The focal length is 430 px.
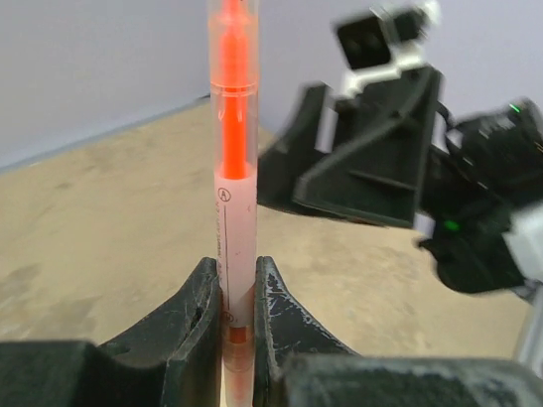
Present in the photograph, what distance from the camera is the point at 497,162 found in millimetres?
299

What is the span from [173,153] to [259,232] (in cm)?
22.6

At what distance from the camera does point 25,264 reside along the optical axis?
0.519m

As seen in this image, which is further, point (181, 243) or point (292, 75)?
point (292, 75)

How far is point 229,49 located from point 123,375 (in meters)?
0.068

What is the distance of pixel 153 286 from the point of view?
54.0cm

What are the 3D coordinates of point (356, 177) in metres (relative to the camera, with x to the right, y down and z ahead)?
(0.047, -0.015, 0.239)

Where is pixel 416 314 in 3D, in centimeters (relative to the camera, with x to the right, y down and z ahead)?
(20.4, 15.6, 61.0)

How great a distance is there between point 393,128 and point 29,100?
0.588 m

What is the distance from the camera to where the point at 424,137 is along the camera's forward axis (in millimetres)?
253

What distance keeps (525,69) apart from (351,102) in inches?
16.55

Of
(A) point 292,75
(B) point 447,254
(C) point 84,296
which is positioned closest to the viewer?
(B) point 447,254

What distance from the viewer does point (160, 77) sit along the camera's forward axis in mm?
811

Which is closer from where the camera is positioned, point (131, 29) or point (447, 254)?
point (447, 254)

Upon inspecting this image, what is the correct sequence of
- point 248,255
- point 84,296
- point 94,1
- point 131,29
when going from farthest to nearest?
point 131,29 → point 94,1 → point 84,296 → point 248,255

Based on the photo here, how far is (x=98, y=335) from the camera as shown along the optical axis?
0.477 metres

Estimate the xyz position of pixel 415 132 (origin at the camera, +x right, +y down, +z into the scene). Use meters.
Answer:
(0.085, -0.042, 0.255)

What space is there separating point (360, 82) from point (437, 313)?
0.421 meters

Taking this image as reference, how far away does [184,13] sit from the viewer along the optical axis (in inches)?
30.18

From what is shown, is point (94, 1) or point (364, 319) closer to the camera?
point (364, 319)

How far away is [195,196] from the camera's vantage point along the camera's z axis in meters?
0.683

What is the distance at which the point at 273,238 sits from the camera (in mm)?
653

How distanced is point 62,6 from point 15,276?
14.66 inches
